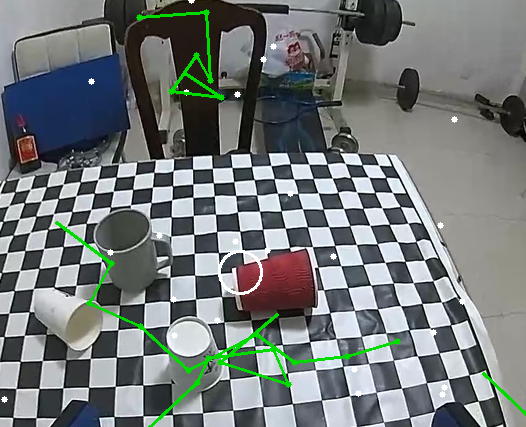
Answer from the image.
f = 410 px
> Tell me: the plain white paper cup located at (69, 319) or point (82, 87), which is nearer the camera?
The plain white paper cup located at (69, 319).
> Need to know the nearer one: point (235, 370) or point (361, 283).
Point (235, 370).
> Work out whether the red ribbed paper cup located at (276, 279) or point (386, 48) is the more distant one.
Point (386, 48).
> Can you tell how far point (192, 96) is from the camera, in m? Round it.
1.25m.
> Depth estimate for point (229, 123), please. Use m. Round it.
2.30m.
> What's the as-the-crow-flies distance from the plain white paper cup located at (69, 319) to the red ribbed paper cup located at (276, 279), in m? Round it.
0.29m.
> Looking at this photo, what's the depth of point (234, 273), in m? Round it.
0.56m.
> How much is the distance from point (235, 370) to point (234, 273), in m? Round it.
0.13m.
